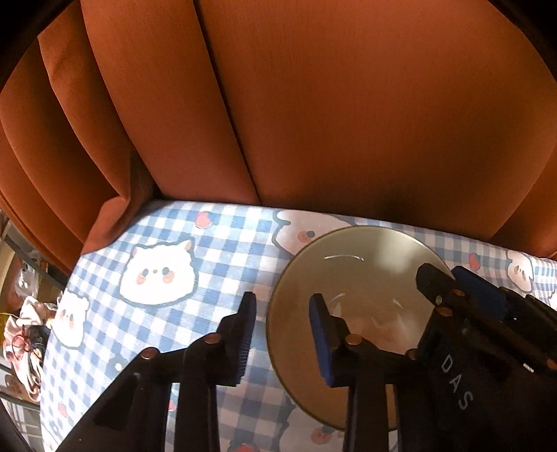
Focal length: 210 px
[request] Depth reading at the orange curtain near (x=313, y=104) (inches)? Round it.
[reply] 6 in
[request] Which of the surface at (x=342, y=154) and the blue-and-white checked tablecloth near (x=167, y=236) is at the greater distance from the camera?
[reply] the blue-and-white checked tablecloth near (x=167, y=236)
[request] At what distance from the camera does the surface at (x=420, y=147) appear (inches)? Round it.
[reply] 6 in
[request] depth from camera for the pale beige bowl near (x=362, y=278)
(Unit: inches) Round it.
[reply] 7 in
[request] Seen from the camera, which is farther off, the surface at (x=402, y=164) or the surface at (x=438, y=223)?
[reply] the surface at (x=438, y=223)
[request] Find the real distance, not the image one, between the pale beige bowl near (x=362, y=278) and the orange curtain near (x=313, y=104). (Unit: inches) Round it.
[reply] 6 in
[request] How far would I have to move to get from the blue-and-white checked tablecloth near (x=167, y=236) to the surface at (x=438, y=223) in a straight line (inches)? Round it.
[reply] 14 in
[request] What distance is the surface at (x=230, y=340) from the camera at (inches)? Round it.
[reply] 3 in
